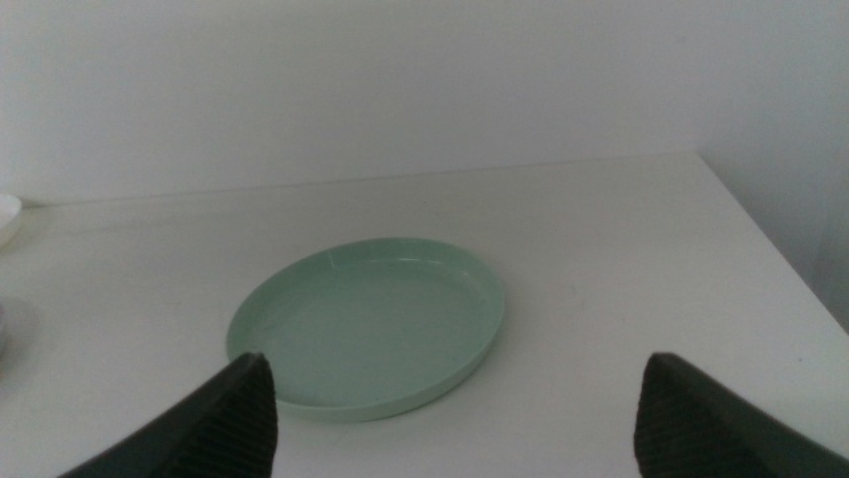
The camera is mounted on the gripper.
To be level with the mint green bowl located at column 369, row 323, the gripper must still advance 0.266 meters.
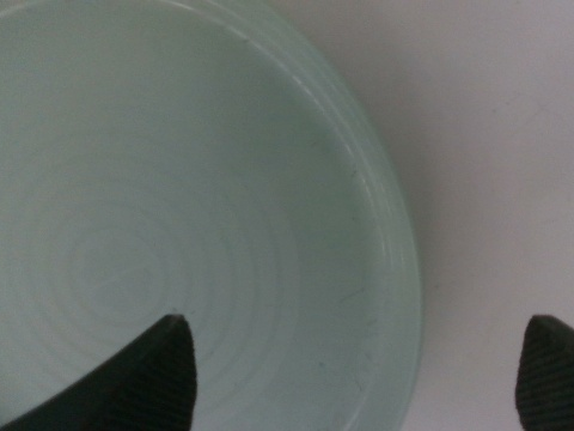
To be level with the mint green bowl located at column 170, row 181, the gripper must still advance 0.047 meters.
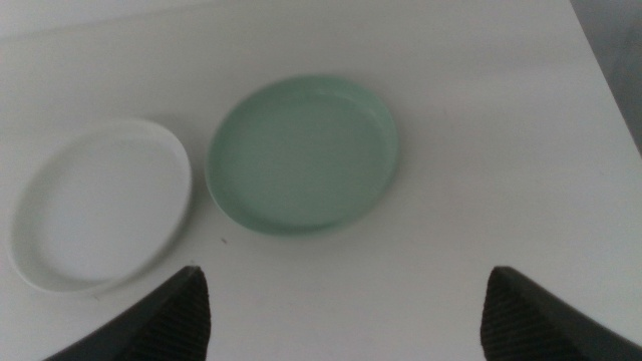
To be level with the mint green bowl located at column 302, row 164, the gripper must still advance 0.310 meters.
